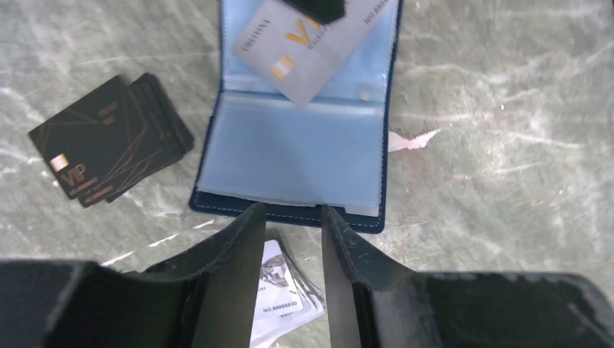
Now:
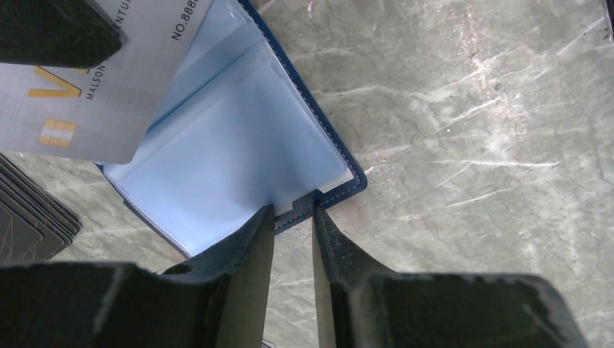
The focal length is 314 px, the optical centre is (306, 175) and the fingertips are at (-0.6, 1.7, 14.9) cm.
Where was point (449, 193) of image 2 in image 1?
[497, 160]
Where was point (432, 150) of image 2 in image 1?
[488, 121]
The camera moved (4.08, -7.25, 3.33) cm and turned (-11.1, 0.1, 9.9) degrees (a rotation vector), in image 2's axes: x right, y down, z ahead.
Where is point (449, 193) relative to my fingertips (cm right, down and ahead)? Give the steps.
Same point in image 1: (497, 160)
Lens distortion: small
Corrected for the turn = (497, 160) rotated by (11.1, -0.1, -9.9) degrees = (493, 64)
Parallax in y = 64 - 193 = -129 px
Pixels from centre = 64 - 175 = -111 px
Depth = (focal length · move down - pixels from centre · move ahead) / parallax = (314 · (-7.25) - (-111) · 3.33) / (-129) = (-2276.5 - (-369.63)) / (-129) = -1906.87 / (-129) = 14.8 cm
Right of the camera = (x - centre x) · depth / focal length = (449 - 306) · 14.8 / 314 = 6.7 cm
Down from the camera = (y - centre y) · depth / focal length = (193 - 175) · 14.8 / 314 = 0.8 cm
Offset = (right, down, depth) - fingertips = (6.7, 0.8, 14.8) - (-0.6, 1.7, 14.9) = (7.3, -0.9, -0.1) cm
If I closed now, would that point be between the fingertips? no
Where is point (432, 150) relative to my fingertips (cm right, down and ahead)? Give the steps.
Same point in image 1: (488, 121)
Lens distortion: small
Corrected for the turn = (488, 121) rotated by (11.1, -0.1, -9.9) degrees = (481, 22)
Parallax in y = 22 - 150 = -128 px
Pixels from centre = 22 - 175 = -153 px
Depth = (focal length · move down - pixels from centre · move ahead) / parallax = (314 · (-7.25) - (-153) · 3.33) / (-128) = (-2276.5 - (-509.49)) / (-128) = -1767.01 / (-128) = 13.8 cm
Right of the camera = (x - centre x) · depth / focal length = (432 - 306) · 13.8 / 314 = 5.5 cm
Down from the camera = (y - centre y) · depth / focal length = (150 - 175) · 13.8 / 314 = -1.1 cm
Offset = (right, down, depth) - fingertips = (5.5, -1.1, 13.8) - (-0.6, 1.7, 14.9) = (6.1, -2.8, -1.1) cm
If I closed now, would that point be between the fingertips? no
